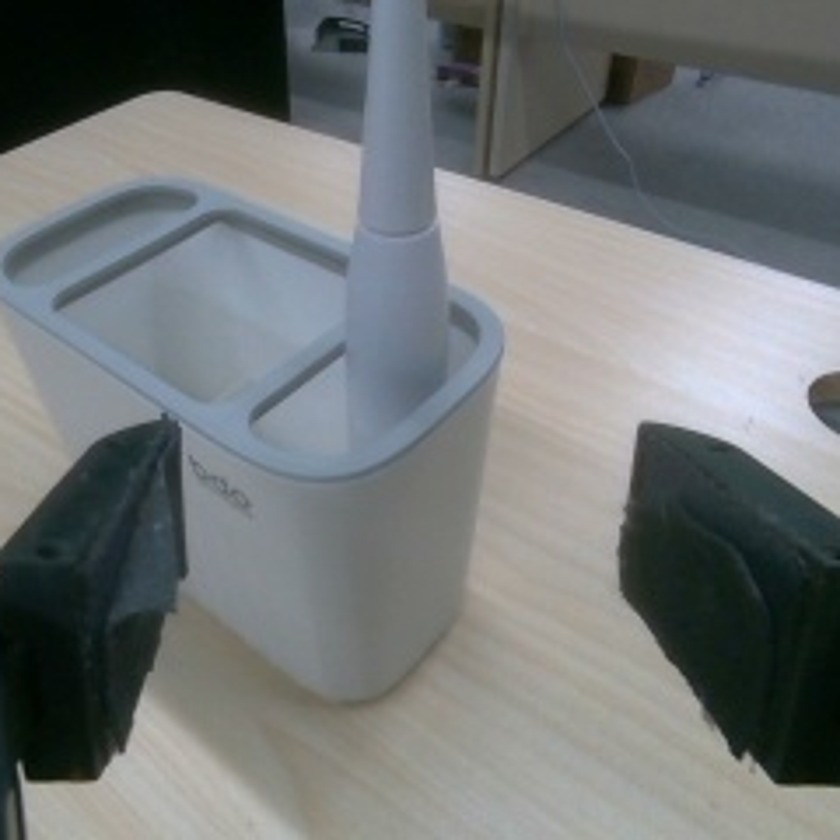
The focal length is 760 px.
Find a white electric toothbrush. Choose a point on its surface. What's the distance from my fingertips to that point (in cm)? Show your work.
Where the fingertips would meet: at (394, 478), depth ≈ 11.2 cm
White electric toothbrush: at (393, 271), depth ≈ 15.6 cm
Ahead = object depth - fingertip depth = 15.6 - 11.2 = 4.4 cm
Right of the fingertips ≈ 0.3 cm
Down from the fingertips ≈ -3.9 cm
Distance = sqrt(ahead^2 + right^2 + down^2) = sqrt(4.4^2 + 0.3^2 + (-3.9)^2) = 5.9 cm
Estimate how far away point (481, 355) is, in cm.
18.3
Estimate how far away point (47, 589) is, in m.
0.066
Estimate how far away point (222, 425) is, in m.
0.168
